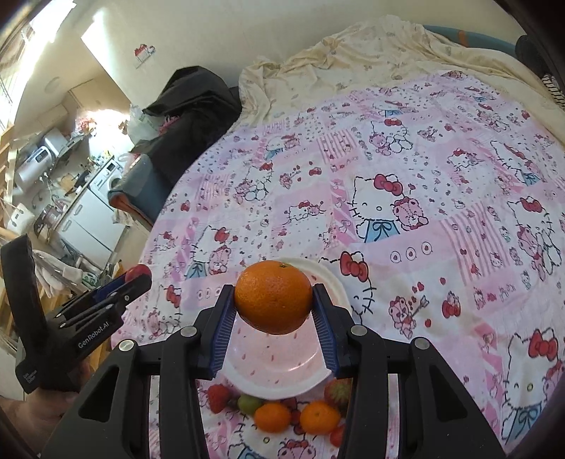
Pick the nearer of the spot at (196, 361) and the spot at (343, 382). spot at (196, 361)
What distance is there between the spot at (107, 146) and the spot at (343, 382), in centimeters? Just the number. 342.4
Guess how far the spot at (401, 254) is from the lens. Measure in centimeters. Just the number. 24.3
